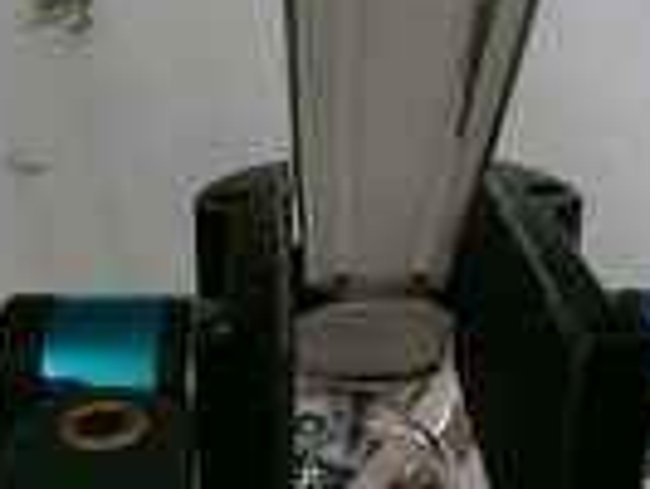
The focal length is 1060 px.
how far the surface at (202, 7) from the surface at (232, 369)
a: 12 cm
b: 47 cm
c: 24 cm
Answer:
c
how far the surface at (246, 422) from the surface at (70, 261)
a: 9 cm
b: 4 cm
c: 19 cm
Answer:
c
how far the surface at (368, 427) from the surface at (554, 290)
a: 5 cm
b: 3 cm
c: 12 cm
d: 8 cm
Answer:
a
From the camera's point of view, is the surface at (202, 7) more than 70 cm away?
a: Yes
b: No
Answer:
b
Identify the one closer to the camera: the surface at (246, 422) or the surface at (70, 261).
a: the surface at (246, 422)
b: the surface at (70, 261)
Answer:
a
